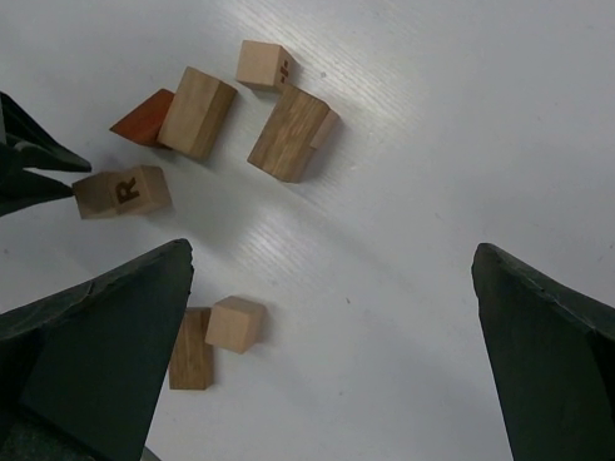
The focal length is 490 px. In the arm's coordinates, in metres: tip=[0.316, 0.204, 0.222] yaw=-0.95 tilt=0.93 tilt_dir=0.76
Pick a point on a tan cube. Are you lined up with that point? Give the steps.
Tan cube: pixel (236, 318)
Spot straight below the gripper: (397, 228)
Gap right in the image: about -0.111 m
Gap up in the image: about -0.063 m
Image right, in the arm's axes = (cos(yaw), sin(yaw)) = (cos(-0.95), sin(-0.95)) = (0.582, -0.813)
Image up, in the arm's axes = (-sin(yaw), cos(yaw)) = (0.813, 0.582)
Move = gap right * image right + gap up * image up = -0.111 * (0.582, -0.813) + (-0.063) * (0.813, 0.582) = (-0.116, 0.054) m
Target = tip + move = (0.316, 0.204) + (-0.116, 0.054) = (0.200, 0.258) m
Distance to move = sqrt((-0.116)^2 + 0.054^2) = 0.128 m
Lined up (within 0.02 m)? 0.128 >= 0.02, so no
